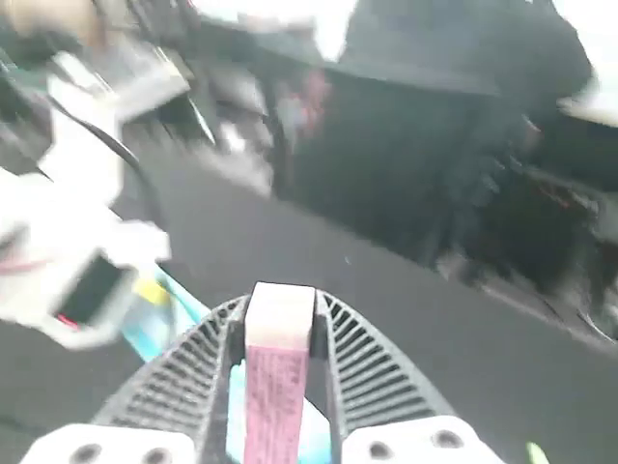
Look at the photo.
1. Depth to the eraser at (277,368), please.
Roughly 12.5 centimetres from the viewpoint.
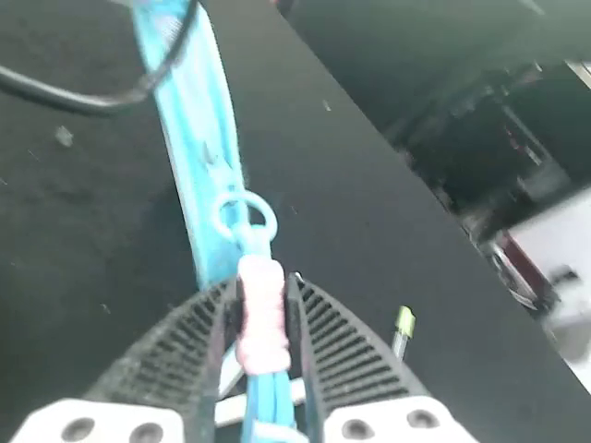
2. Depth to point (34,358), please.
Roughly 27.0 centimetres from the viewpoint.
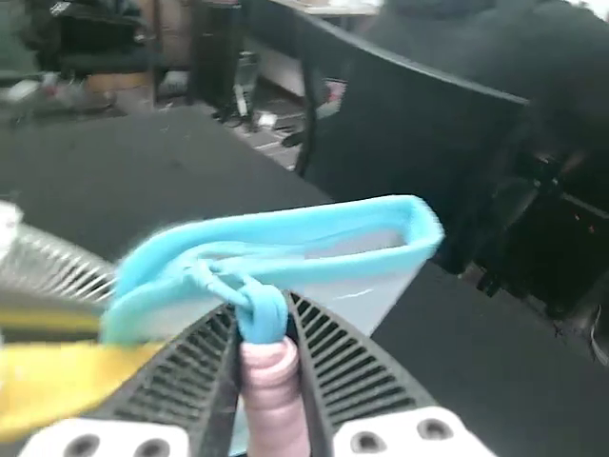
3. Depth to point (127,95), please.
Roughly 206.5 centimetres from the viewpoint.
